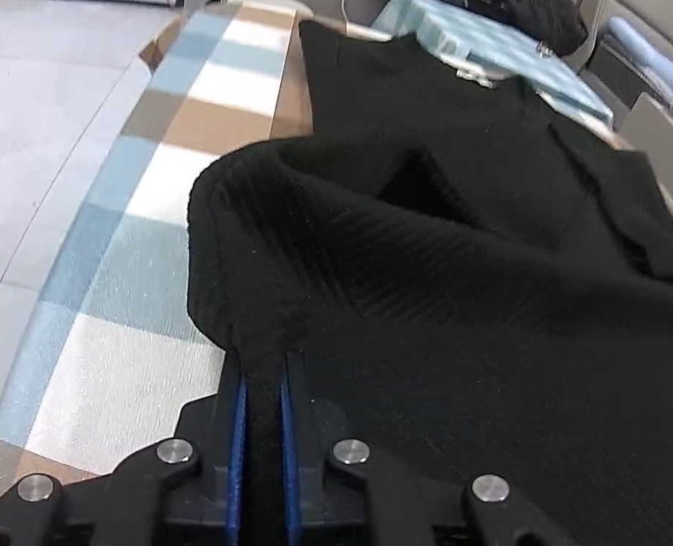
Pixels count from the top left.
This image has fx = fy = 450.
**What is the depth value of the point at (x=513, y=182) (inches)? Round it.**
13 inches.

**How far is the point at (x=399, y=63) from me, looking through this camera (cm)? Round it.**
45 centimetres.

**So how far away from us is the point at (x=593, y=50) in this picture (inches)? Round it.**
103 inches.

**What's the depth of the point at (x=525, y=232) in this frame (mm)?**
290 millimetres.

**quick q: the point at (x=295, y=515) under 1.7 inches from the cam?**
No.

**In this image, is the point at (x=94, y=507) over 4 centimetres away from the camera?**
Yes.

